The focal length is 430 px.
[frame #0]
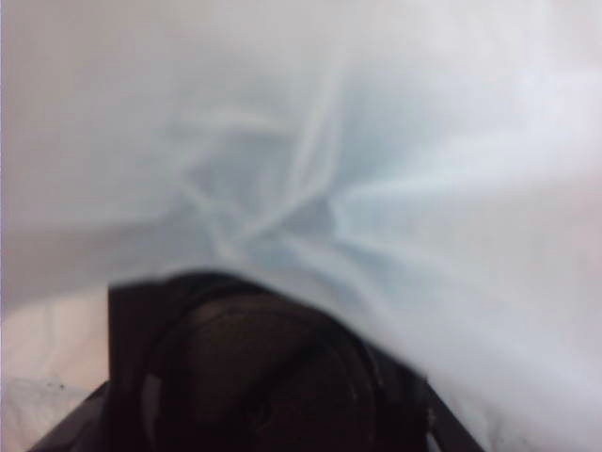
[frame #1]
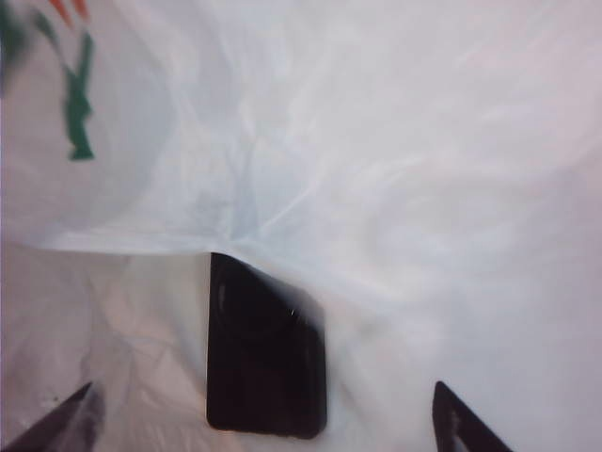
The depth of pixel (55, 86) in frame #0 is 26.6 centimetres.
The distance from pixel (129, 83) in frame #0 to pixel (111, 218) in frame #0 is 8.3 centimetres.
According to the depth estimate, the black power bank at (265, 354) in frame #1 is 23.3 centimetres from the camera.
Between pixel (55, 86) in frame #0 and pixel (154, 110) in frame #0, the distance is 6.8 centimetres.
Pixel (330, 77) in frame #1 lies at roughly 24.7 centimetres from the camera.
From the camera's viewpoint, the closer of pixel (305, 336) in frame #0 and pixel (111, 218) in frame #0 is pixel (305, 336) in frame #0.
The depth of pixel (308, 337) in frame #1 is 22.9 centimetres.
